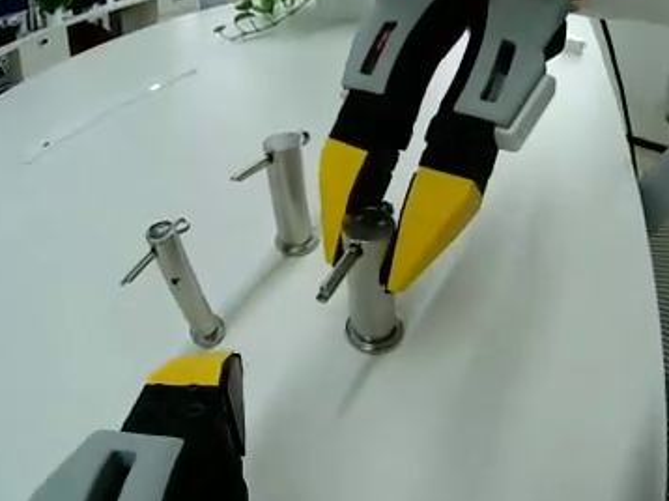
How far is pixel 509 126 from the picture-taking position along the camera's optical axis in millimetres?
119

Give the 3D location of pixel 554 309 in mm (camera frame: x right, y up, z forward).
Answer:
(109, -33, 178)

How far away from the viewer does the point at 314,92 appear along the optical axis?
0.418m

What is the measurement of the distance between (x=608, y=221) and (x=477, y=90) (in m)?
0.174

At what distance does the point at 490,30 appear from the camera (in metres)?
0.122

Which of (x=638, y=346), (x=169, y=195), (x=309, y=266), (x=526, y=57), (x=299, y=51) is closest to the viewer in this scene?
(x=526, y=57)

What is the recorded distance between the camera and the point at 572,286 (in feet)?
0.613

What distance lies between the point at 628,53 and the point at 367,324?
243.4 cm

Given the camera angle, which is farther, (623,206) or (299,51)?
(299,51)

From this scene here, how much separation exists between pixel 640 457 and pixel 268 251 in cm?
21.4

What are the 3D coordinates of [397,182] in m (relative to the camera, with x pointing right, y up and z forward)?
(0.044, 0.048, 0.275)

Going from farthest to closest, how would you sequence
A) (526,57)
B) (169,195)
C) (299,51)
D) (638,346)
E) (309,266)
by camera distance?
(299,51) → (169,195) → (309,266) → (638,346) → (526,57)

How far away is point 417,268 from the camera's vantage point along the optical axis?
0.139m

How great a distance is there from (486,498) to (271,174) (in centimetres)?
17.1

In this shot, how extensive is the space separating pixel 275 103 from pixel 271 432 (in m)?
0.335

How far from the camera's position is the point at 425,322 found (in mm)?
184

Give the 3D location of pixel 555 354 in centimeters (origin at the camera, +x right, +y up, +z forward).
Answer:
(9.8, -5.2, 15.9)

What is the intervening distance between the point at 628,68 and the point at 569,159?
220.2 centimetres

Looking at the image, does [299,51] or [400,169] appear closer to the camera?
[400,169]

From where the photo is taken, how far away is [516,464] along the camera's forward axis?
0.126 metres

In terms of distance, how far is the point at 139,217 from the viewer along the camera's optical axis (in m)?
0.261

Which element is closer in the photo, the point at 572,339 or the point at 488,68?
the point at 488,68

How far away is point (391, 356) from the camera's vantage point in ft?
0.566
